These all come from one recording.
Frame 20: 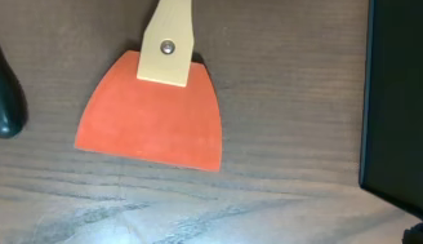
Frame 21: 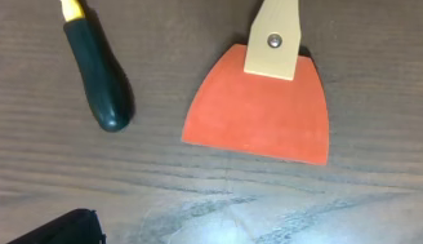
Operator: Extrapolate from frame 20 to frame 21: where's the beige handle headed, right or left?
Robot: Right.
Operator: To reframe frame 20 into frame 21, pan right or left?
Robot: Left.
